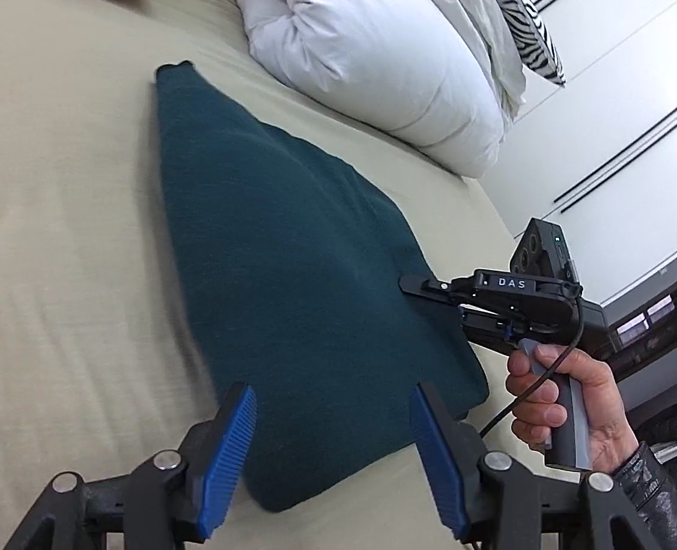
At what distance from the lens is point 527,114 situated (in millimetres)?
1509

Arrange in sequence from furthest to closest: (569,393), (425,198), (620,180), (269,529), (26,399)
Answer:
1. (620,180)
2. (425,198)
3. (569,393)
4. (269,529)
5. (26,399)

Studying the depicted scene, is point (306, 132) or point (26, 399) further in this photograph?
point (306, 132)

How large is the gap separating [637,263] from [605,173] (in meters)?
0.426

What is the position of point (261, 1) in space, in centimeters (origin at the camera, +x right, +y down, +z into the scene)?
(-13.1, -48.5, 51.0)

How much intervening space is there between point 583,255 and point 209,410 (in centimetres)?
171.0

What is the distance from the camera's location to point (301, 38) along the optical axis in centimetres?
40.9

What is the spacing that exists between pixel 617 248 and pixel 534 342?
59.56 inches

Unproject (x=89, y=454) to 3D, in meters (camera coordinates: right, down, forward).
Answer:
(-0.096, 0.068, 0.106)

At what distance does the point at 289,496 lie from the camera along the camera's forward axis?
0.154m

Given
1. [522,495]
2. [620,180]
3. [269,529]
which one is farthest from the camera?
[620,180]

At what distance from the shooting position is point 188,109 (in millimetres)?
230

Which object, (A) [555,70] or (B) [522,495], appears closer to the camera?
(B) [522,495]

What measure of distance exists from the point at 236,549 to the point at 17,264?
161 mm

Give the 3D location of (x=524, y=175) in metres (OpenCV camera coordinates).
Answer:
(0.875, -0.476, 1.544)

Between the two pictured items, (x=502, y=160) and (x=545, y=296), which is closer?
(x=545, y=296)

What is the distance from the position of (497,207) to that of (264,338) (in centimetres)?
169.4

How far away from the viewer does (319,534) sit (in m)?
0.152

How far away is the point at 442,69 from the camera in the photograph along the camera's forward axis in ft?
1.558

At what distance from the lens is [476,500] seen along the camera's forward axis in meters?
0.066

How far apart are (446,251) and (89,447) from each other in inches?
18.56

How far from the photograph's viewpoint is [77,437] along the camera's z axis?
0.106 m

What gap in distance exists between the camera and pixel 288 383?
0.584ft
